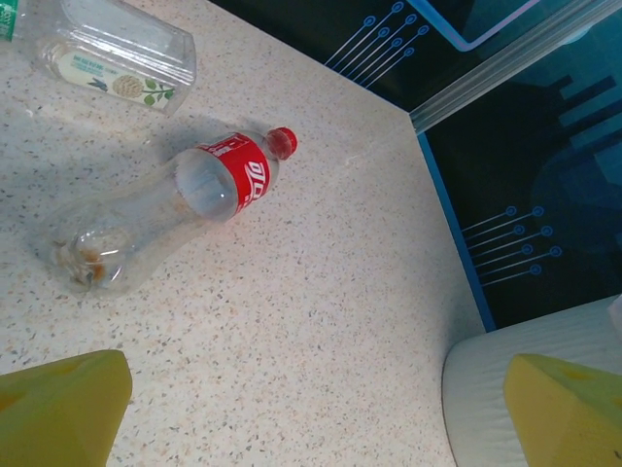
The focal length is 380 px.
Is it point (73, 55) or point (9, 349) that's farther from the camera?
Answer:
point (73, 55)
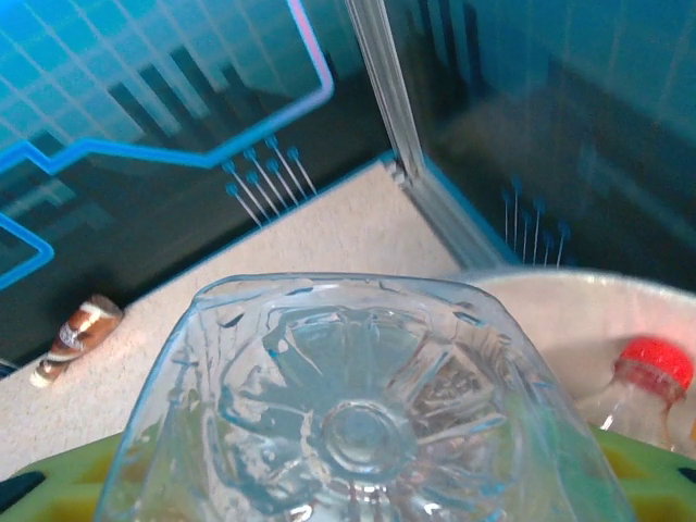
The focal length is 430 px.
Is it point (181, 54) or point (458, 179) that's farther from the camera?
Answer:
point (458, 179)
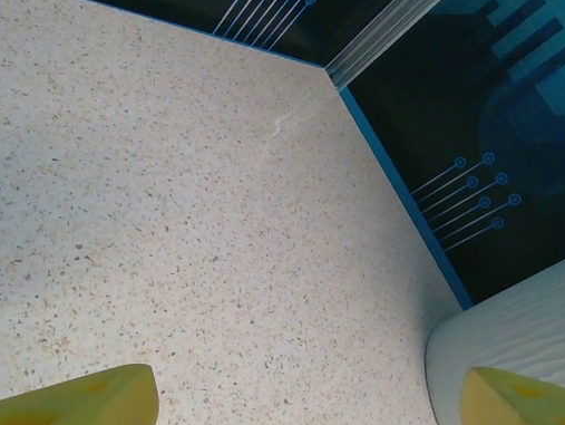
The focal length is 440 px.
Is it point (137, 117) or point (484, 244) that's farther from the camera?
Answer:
point (484, 244)
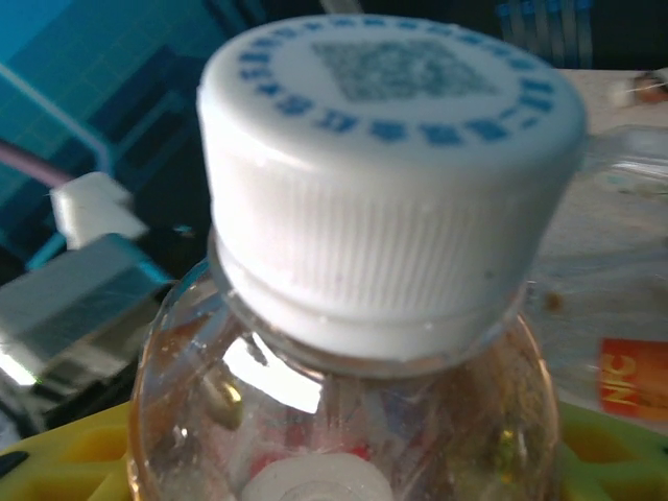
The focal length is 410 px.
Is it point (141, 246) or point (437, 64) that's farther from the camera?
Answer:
point (141, 246)
